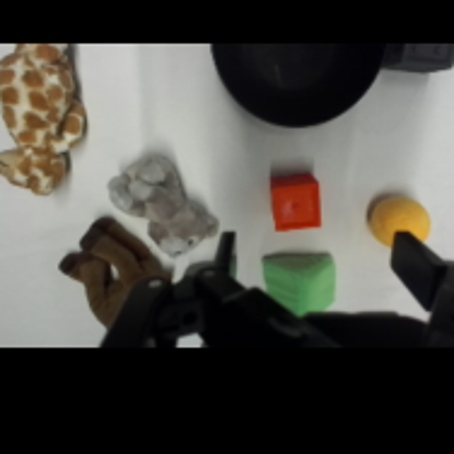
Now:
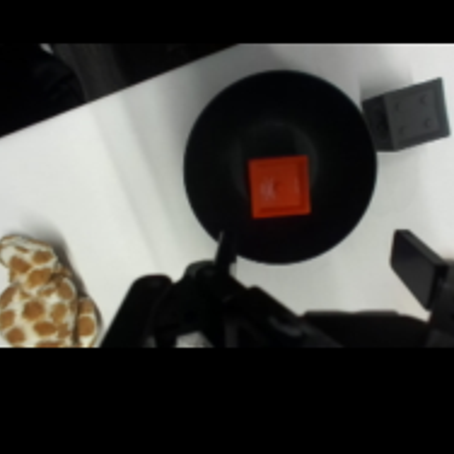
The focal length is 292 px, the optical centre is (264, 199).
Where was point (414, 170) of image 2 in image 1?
[408, 102]
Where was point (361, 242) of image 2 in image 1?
[338, 150]
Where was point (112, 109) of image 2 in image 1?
out of view
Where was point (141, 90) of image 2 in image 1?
out of view
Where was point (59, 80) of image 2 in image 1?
out of view
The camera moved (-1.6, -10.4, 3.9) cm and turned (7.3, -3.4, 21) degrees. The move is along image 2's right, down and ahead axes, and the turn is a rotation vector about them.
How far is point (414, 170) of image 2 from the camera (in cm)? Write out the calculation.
Match in image 1: (408, 102)
Lens distortion: small
Corrected for the turn = (408, 102) rotated by (-7.3, 3.4, -21) degrees = (385, 92)
Shift in y = 92 - 170 = -78 px
Pixels from centre = 92 - 199 = -107 px
Depth = (focal length · move down - pixels from centre · move ahead) / shift = (292 · (-10.4) - (-107) · 3.9) / (-78) = (-3036.8 - (-417.3)) / (-78) = -2619.5 / (-78) = 33.6 cm
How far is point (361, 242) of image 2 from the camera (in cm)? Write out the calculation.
Match in image 1: (338, 150)
Lens distortion: small
Corrected for the turn = (338, 150) rotated by (-7.3, 3.4, -21) degrees = (339, 160)
Shift in y = 160 - 242 = -82 px
Pixels from centre = 160 - 199 = -39 px
Depth = (focal length · move down - pixels from centre · move ahead) / shift = (292 · (-10.4) - (-39) · 3.9) / (-82) = (-3036.8 - (-152.1)) / (-82) = -2884.7 / (-82) = 35.2 cm
